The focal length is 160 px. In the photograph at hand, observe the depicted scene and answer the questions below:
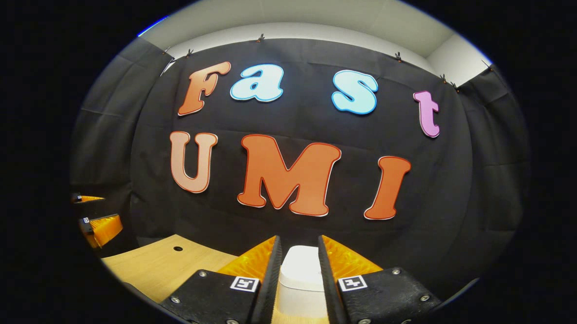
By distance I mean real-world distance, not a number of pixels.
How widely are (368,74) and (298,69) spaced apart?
0.30 metres

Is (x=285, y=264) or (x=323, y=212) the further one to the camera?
(x=323, y=212)

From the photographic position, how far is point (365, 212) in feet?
1.72

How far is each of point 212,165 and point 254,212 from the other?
26.5cm

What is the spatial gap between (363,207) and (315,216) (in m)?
0.19

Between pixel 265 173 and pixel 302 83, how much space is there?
0.41 metres

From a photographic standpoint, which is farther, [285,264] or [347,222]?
[347,222]

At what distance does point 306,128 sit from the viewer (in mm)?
525

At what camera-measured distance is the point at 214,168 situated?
0.56 metres

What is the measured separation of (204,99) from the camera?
557mm

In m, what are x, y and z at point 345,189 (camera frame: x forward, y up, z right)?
(0.526, -0.110, 0.204)

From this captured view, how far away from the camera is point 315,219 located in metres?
0.55

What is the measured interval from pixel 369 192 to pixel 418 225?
378mm

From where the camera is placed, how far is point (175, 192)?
59.7 cm

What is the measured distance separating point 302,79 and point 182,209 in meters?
0.85

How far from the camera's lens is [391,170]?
1.647 ft

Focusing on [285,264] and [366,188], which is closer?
[285,264]

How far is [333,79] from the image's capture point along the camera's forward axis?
1.689 feet

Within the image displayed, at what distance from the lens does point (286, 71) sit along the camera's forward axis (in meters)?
0.53

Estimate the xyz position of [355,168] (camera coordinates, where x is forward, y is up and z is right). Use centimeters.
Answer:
(51.7, -2.5, 24.0)

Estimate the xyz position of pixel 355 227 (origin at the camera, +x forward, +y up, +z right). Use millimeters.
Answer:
(534, -297, 268)
